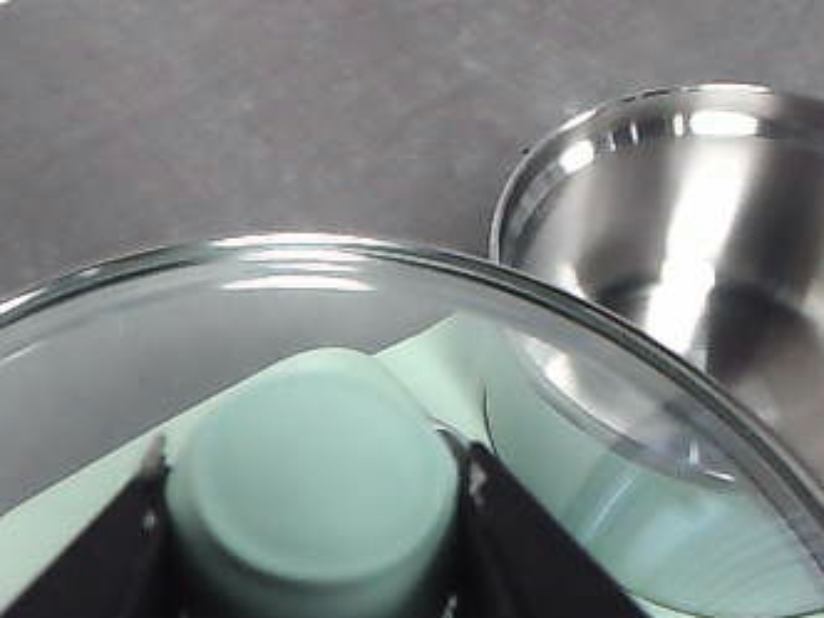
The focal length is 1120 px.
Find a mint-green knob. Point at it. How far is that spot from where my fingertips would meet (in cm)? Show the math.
Where the fingertips would meet: pixel (325, 490), depth ≈ 12.3 cm
Mint-green knob: pixel (311, 490), depth ≈ 10.2 cm
Forward = object depth - fingertip depth = 10.2 - 12.3 = -2.1 cm
Right of the fingertips ≈ -0.1 cm
Down from the fingertips ≈ -0.5 cm
Distance = √(forward² + right² + down²) = √((-2.1)² + (-0.1)² + (-0.5)²) = 2.2 cm
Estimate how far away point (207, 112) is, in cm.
61.3
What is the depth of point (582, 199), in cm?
38.7
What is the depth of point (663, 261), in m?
0.412
